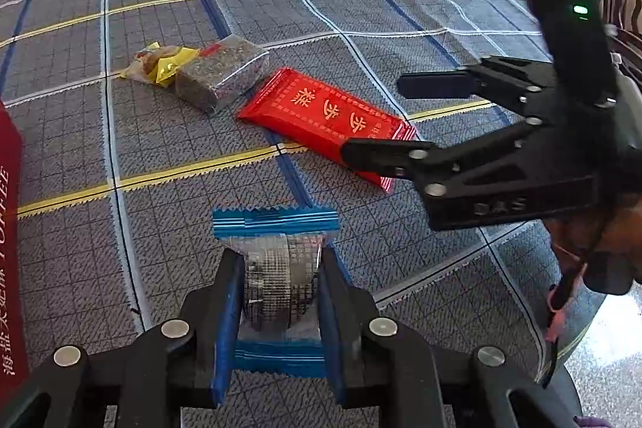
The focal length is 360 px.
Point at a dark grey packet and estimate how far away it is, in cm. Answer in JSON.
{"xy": [225, 68], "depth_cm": 23.4}
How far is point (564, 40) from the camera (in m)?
0.091
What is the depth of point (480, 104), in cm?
28.7
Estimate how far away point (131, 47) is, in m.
0.284
